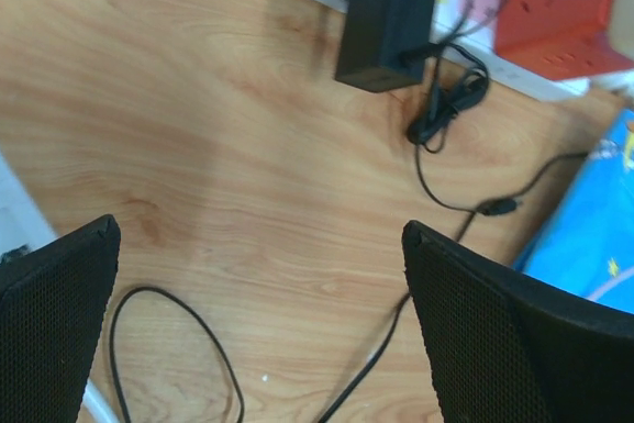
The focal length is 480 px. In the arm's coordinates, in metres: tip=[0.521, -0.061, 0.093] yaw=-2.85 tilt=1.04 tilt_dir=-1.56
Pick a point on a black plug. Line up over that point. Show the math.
Black plug: at (385, 22)
Where the gripper would land: (189, 219)
Offset right in the image ≈ 0.056 m
Offset up in the image ≈ 0.078 m
Image right, in the arm's axes = (cos(yaw), sin(yaw)) = (cos(-2.85), sin(-2.85)) = (-0.958, -0.287)
Image up, in the arm's axes = (-sin(yaw), cos(yaw)) = (0.287, -0.958)
Move = offset right × image right + offset up × image up = 0.056 × (-0.958, -0.287) + 0.078 × (0.287, -0.958) = (-0.031, -0.091) m
New position = tip + move = (0.521, -0.061) + (-0.031, -0.091) = (0.490, -0.152) m
Length of the move = √((-0.031)² + (-0.091)²) = 0.096 m
Lined up to begin with (within 0.02 m)? 0.096 ≥ 0.02, so no
